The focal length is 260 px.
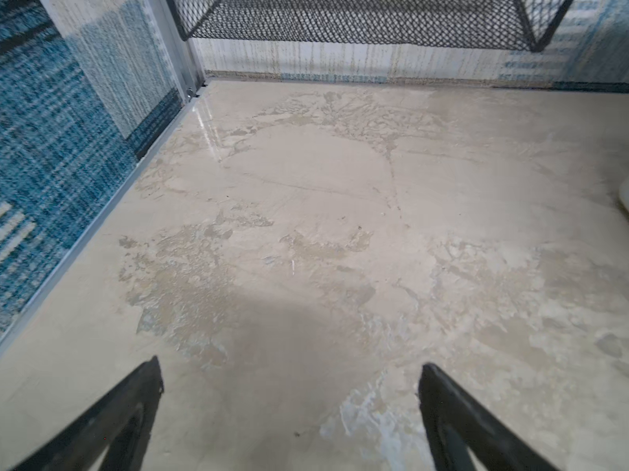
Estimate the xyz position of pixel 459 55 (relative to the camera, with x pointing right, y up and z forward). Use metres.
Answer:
(0.181, 0.215, 0.348)

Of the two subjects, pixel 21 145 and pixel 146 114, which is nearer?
pixel 21 145

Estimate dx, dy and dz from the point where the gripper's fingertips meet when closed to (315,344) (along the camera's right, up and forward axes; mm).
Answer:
(10, -15, 72)

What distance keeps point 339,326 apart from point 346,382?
3.0cm

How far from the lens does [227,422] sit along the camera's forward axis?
0.146m

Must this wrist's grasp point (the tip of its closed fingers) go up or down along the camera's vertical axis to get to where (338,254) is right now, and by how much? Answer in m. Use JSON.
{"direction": "up", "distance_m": 0.035}

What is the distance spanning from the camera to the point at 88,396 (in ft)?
0.500

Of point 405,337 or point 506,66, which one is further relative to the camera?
point 506,66

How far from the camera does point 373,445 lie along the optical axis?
14.1 centimetres

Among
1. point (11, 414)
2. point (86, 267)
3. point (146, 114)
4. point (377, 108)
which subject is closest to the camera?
point (11, 414)

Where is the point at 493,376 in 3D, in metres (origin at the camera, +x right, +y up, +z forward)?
(0.098, -0.073, 0.160)

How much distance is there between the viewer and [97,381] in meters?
0.157

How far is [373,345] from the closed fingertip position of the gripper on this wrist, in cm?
8.7

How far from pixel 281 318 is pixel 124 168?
30.4 cm

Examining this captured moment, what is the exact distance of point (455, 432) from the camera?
3.27 inches

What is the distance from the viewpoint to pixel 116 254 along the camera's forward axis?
0.683 ft

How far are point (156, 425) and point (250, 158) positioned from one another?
8.62 inches

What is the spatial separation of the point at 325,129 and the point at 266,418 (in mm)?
256

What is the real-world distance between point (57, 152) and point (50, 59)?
0.267ft

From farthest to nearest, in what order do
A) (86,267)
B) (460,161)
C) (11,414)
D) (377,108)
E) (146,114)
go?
1. (146,114)
2. (377,108)
3. (460,161)
4. (86,267)
5. (11,414)

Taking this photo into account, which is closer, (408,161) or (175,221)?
(175,221)

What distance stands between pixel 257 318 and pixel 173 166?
0.188m

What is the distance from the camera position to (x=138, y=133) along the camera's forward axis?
0.340 meters

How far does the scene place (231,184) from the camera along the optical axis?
0.820ft

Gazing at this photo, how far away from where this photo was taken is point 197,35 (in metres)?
0.250

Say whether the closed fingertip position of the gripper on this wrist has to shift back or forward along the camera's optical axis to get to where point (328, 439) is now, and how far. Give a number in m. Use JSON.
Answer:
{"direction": "forward", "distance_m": 0.047}

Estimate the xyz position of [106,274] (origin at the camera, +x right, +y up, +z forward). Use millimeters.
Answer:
(-168, -29, 198)
